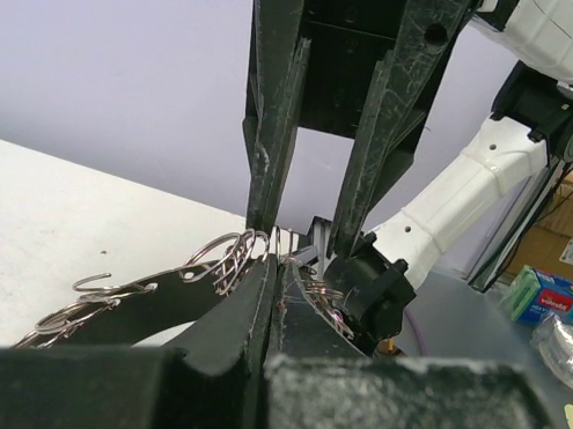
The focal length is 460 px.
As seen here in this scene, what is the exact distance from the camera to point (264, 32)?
14.9cm

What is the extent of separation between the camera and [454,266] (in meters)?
0.791

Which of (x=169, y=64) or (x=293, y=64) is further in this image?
(x=169, y=64)

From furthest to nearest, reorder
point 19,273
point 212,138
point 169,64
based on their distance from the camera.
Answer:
point 212,138 > point 169,64 > point 19,273

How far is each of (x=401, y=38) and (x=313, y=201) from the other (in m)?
0.644

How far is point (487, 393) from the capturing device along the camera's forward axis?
3.1cm

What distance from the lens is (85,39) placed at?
2.247 ft

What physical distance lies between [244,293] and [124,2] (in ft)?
2.213

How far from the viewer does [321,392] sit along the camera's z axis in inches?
1.24

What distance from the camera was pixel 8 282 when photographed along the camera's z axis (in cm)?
48.0

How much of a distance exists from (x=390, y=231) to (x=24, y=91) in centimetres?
62.9

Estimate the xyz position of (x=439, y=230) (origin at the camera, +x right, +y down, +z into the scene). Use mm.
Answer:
(150, 16, 445)

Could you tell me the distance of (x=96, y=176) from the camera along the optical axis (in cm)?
71.0

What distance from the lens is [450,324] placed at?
657 millimetres

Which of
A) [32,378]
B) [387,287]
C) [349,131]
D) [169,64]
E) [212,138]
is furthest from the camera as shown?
[212,138]

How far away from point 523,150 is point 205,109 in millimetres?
468

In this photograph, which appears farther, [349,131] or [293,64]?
[349,131]

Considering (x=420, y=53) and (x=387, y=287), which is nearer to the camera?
(x=420, y=53)

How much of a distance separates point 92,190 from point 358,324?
444mm

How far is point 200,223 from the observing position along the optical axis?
2.244 ft

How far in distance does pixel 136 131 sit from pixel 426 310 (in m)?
0.537

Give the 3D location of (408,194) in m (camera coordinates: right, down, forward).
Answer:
(0.206, -0.033, 0.771)

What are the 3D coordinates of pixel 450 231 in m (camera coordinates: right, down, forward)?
(0.164, 0.017, 0.451)
